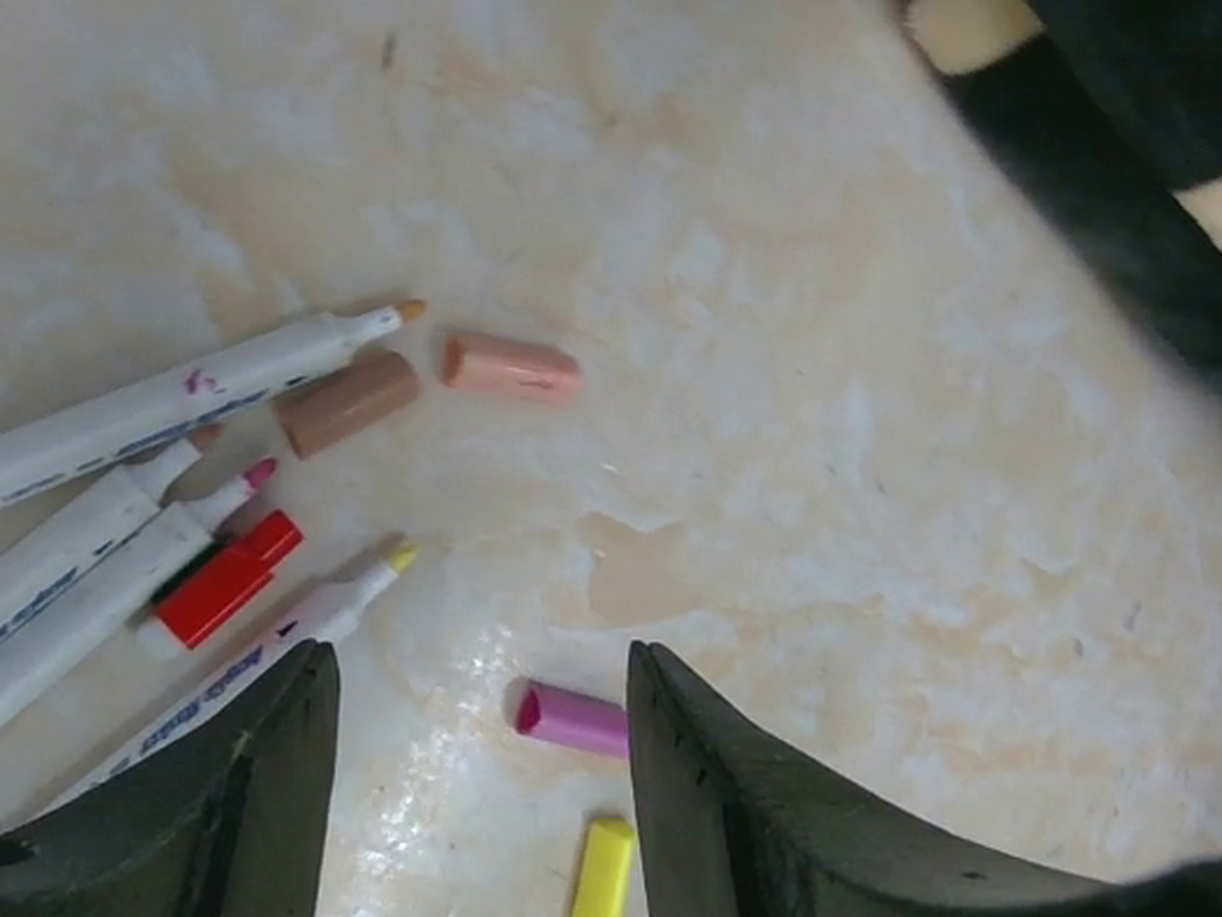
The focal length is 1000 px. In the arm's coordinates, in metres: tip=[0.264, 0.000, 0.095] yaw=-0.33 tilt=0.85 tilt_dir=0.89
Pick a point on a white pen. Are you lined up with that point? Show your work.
White pen: at (324, 615)
Where the gripper would land if lowered vertically: (355, 596)
Offset right in the picture: about -0.007 m
Offset up in the picture: about -0.004 m
Picture right, in the arm's axes = (cos(yaw), sin(yaw)) = (cos(-0.33), sin(-0.33)) = (0.946, -0.324)
Picture up, in the arm's axes = (-sin(yaw), cos(yaw)) = (0.324, 0.946)
Move = offset right * picture right + offset up * picture up = -0.007 * (0.946, -0.324) + (-0.004) * (0.324, 0.946) = (-0.008, -0.002) m
New position = tip + move = (0.264, 0.000) + (-0.008, -0.002) = (0.256, -0.002) m
Length of the move = sqrt((-0.008)^2 + (-0.002)^2) = 0.008 m
Lined up (within 0.02 m)? 0.008 < 0.02, so yes
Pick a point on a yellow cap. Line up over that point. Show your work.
Yellow cap: at (611, 835)
Where the gripper would land if lowered vertically: (355, 596)
Offset right in the picture: about 0.065 m
Offset up in the picture: about -0.064 m
Picture right, in the arm's axes = (cos(yaw), sin(yaw)) = (cos(-0.33), sin(-0.33)) = (0.946, -0.324)
Picture up, in the arm's axes = (-sin(yaw), cos(yaw)) = (0.324, 0.946)
Move = offset right * picture right + offset up * picture up = 0.065 * (0.946, -0.324) + (-0.064) * (0.324, 0.946) = (0.041, -0.082) m
New position = tip + move = (0.264, 0.000) + (0.041, -0.082) = (0.305, -0.082) m
Length of the move = sqrt(0.041^2 + (-0.082)^2) = 0.092 m
Lined up before moving (within 0.02 m)? 0.092 >= 0.02, so no
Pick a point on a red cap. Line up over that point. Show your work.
Red cap: at (202, 604)
Where the gripper would land if lowered vertically: (355, 596)
Offset right in the picture: about -0.034 m
Offset up in the picture: about 0.001 m
Picture right, in the arm's axes = (cos(yaw), sin(yaw)) = (cos(-0.33), sin(-0.33)) = (0.946, -0.324)
Picture up, in the arm's axes = (-sin(yaw), cos(yaw)) = (0.324, 0.946)
Move = offset right * picture right + offset up * picture up = -0.034 * (0.946, -0.324) + 0.001 * (0.324, 0.946) = (-0.032, 0.012) m
New position = tip + move = (0.264, 0.000) + (-0.032, 0.012) = (0.232, 0.012) m
Length of the move = sqrt((-0.032)^2 + 0.012^2) = 0.034 m
Lined up before moving (within 0.02 m)? 0.034 >= 0.02, so no
